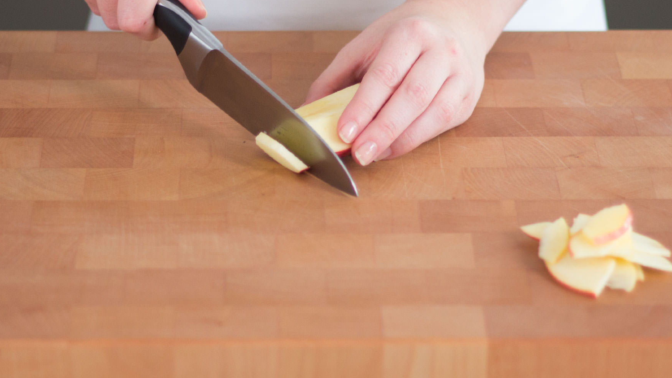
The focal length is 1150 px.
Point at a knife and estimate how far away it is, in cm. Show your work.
Pixel: (244, 92)
Opposite edges: (155, 9), (355, 195)
Size in the image = √((355 − 155)² + (195 − 9)²) = 273 px
Real size ≈ 19.1 cm
Depth = focal length × real size / size in the image = 1150 × 19.1 / 273 = 80.5 cm
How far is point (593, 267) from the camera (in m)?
0.721
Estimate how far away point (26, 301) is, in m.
0.710
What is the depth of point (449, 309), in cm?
70.9
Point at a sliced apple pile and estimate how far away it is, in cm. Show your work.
Pixel: (597, 250)
Opposite edges: (521, 228), (671, 263)
Size in the image = √((671 − 521)² + (263 − 228)²) = 154 px
Real size ≈ 9.7 cm
Depth = focal length × real size / size in the image = 1150 × 9.7 / 154 = 72.4 cm
